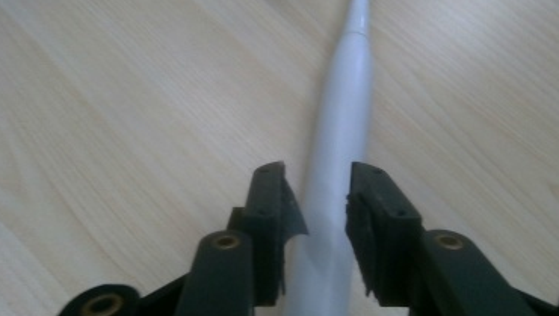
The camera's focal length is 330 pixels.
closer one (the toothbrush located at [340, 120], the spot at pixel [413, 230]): The spot at pixel [413, 230]
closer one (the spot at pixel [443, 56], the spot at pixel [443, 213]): The spot at pixel [443, 213]
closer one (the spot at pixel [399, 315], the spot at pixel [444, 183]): The spot at pixel [399, 315]
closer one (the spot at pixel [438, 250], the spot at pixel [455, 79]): The spot at pixel [438, 250]
